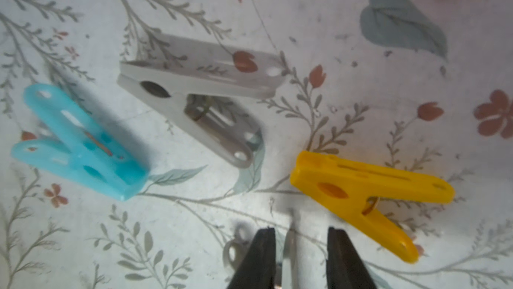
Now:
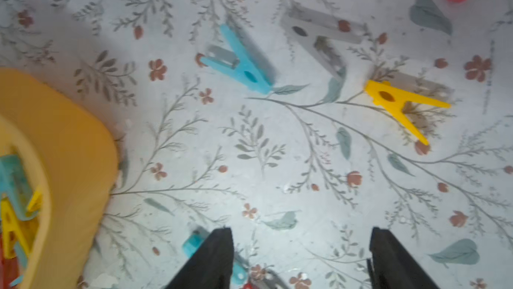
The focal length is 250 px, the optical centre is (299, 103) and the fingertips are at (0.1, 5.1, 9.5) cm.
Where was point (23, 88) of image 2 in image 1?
out of view
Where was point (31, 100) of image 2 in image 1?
out of view
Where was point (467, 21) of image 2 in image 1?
[477, 27]
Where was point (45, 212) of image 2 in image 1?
out of view
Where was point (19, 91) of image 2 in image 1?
out of view
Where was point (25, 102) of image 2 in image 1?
out of view
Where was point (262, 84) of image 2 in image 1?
[115, 183]
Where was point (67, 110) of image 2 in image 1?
out of view
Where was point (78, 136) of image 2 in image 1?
out of view
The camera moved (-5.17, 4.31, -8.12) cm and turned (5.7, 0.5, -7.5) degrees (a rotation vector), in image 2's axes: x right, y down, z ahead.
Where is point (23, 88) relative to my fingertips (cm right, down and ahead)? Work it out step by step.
In image 1: out of view, so can't triangulate
Estimated depth: about 18.4 cm
Right of the camera = (x - centre x) * depth / focal length = (23 - 299) * 18.4 / 250 = -20.3 cm
Down from the camera = (y - centre y) * depth / focal length = (88 - 103) * 18.4 / 250 = -1.1 cm
Offset = (right, down, depth) - fingertips = (-20.3, -1.1, 18.4) - (0.1, 5.1, 9.5) = (-20.4, -6.2, 8.9) cm
Between the fingers? no
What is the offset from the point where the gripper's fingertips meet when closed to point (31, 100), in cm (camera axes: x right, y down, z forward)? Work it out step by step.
In image 1: out of view, so can't triangulate
Estimated depth: about 17.6 cm
Right of the camera = (x - centre x) * depth / focal length = (31 - 299) * 17.6 / 250 = -18.9 cm
Down from the camera = (y - centre y) * depth / focal length = (100 - 103) * 17.6 / 250 = -0.2 cm
Offset = (right, down, depth) - fingertips = (-18.9, -0.2, 17.6) - (0.1, 5.1, 9.5) = (-19.0, -5.3, 8.1) cm
Between the fingers? no
